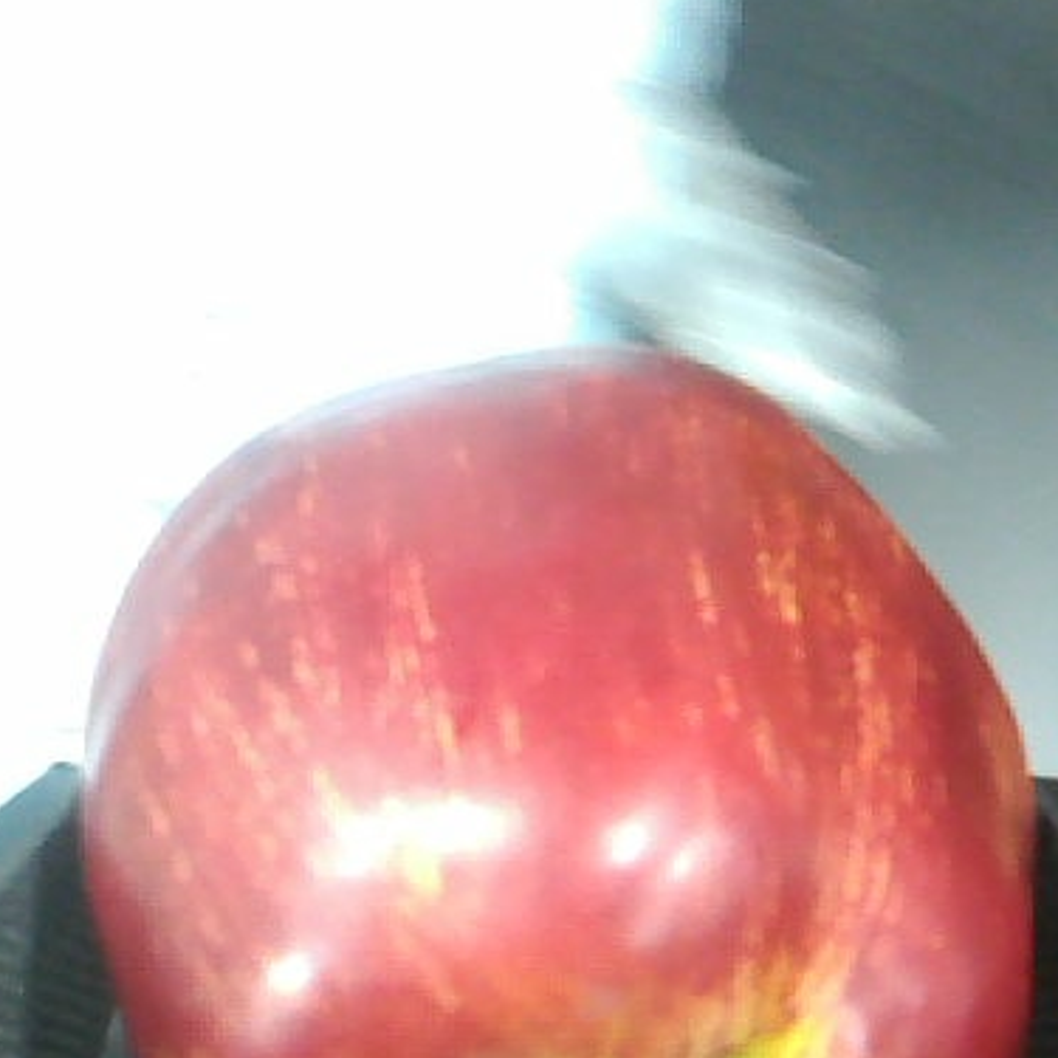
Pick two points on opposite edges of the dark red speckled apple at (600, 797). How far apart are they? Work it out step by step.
True size ~ 6.8 cm
Edges: (86, 797), (1031, 797)
Apparent size = 1031 - 86 = 945 px
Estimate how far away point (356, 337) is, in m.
0.252
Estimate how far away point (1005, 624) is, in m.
0.339
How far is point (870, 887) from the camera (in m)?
0.093
